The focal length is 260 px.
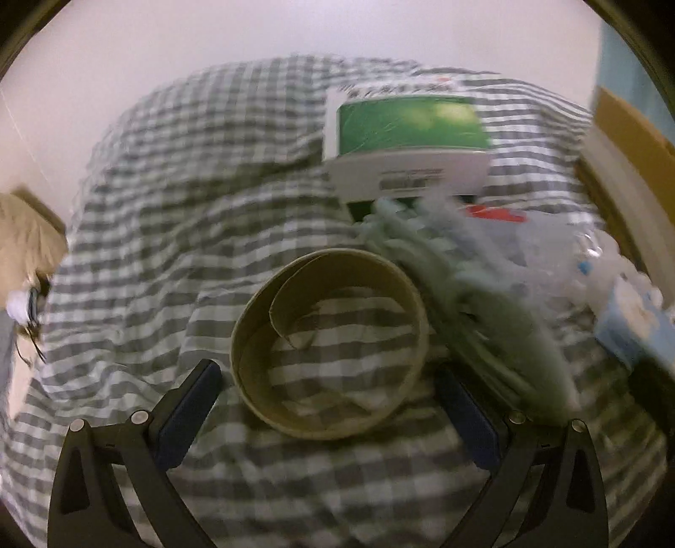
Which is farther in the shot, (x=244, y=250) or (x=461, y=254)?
(x=244, y=250)

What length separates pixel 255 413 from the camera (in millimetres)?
92

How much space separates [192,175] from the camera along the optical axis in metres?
0.179

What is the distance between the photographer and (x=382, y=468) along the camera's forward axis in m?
0.076

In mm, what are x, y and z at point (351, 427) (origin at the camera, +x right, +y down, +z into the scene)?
(9, 56, 92)

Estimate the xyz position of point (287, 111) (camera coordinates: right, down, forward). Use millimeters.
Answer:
(-40, -169, 206)

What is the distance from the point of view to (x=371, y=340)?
124 millimetres

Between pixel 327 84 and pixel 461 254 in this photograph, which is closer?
pixel 461 254

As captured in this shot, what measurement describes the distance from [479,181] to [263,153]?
170mm

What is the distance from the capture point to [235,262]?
0.173 meters

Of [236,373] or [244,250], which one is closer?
[236,373]

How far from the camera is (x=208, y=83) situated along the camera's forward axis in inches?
7.47

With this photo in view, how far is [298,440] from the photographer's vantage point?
0.094 metres

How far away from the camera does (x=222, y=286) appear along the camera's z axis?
0.157 meters

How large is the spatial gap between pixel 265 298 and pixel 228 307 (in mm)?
35

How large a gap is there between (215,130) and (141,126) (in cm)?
9.2

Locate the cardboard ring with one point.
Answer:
[329, 342]

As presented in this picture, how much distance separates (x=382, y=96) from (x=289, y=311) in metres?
0.137
